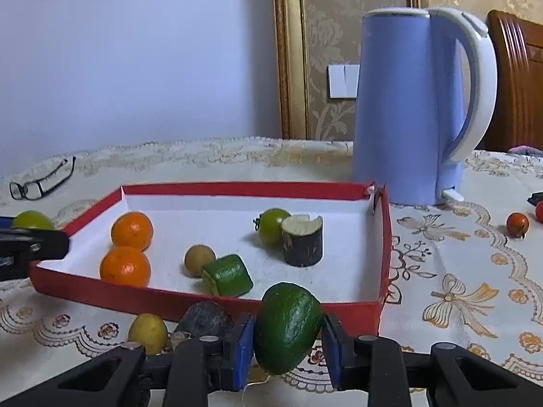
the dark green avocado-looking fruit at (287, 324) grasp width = 1 inch
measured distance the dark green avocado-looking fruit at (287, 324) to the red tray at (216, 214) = 11 inches
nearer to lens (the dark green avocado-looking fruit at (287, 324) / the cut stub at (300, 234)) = the dark green avocado-looking fruit
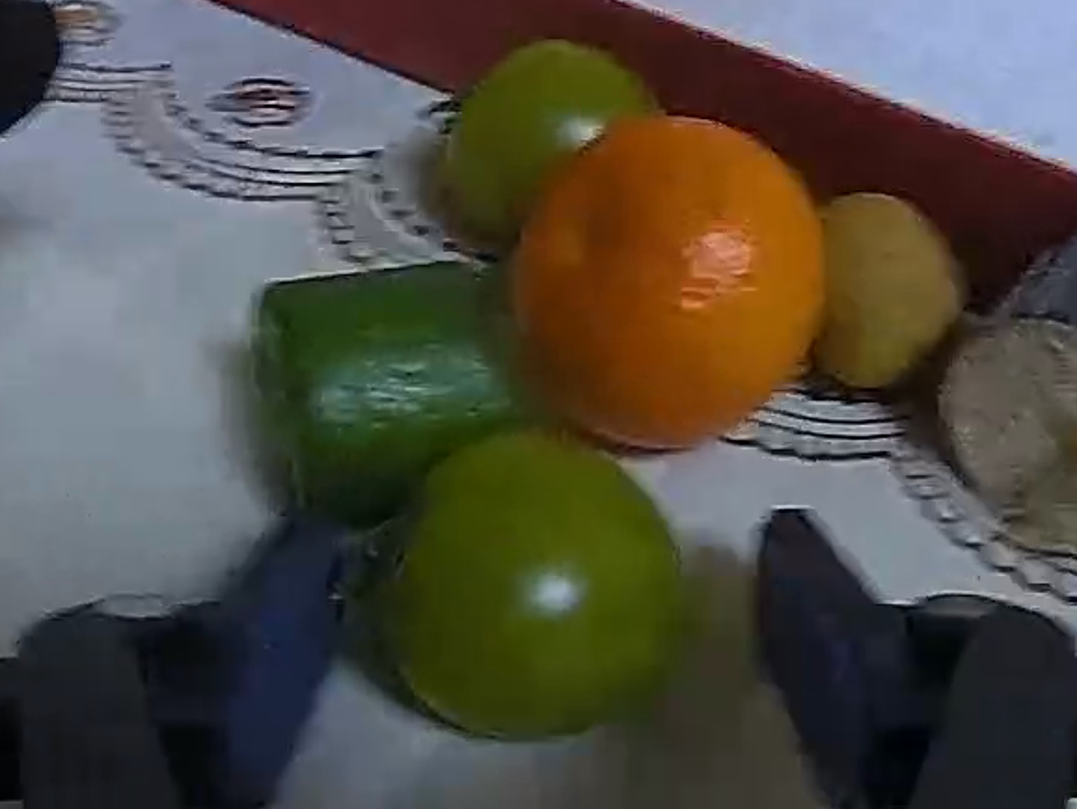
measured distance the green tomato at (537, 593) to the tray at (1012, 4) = 9 inches
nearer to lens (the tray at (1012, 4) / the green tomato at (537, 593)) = the green tomato
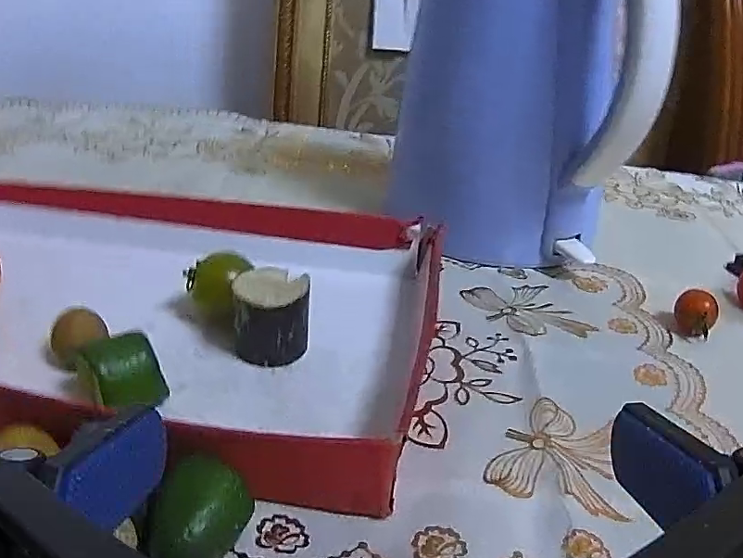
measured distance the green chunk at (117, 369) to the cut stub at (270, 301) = 3 inches
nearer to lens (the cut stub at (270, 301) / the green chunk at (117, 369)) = the green chunk
